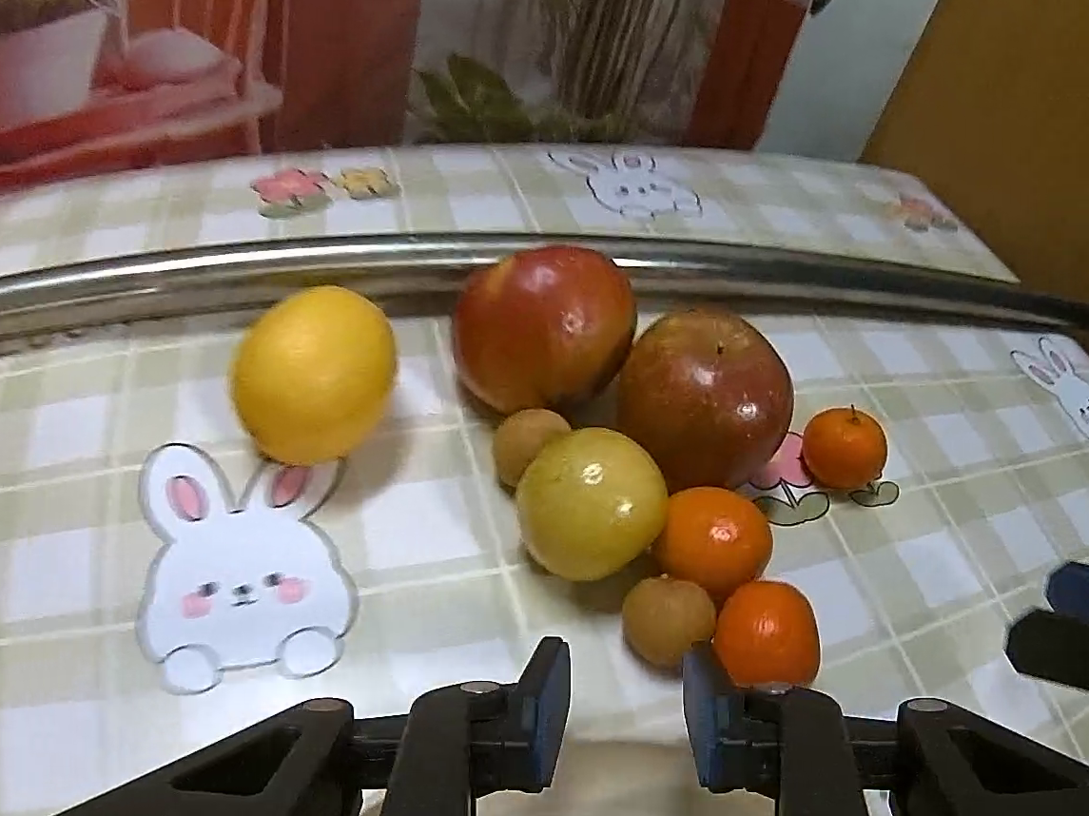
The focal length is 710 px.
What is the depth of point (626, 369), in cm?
23.9
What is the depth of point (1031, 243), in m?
0.547
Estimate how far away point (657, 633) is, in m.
0.209
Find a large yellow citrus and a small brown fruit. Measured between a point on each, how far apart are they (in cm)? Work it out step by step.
Large yellow citrus: at (311, 374), depth: about 19.9 cm
Small brown fruit: at (665, 614), depth: about 20.9 cm
Difference in the image plane: about 12.8 cm
Depth difference = 20.9 - 19.9 = 1.0 cm
Straight-line distance = sqrt(difference in the image plane^2 + depth difference^2) = sqrt(12.8^2 + 1.0^2) = 12.8 cm
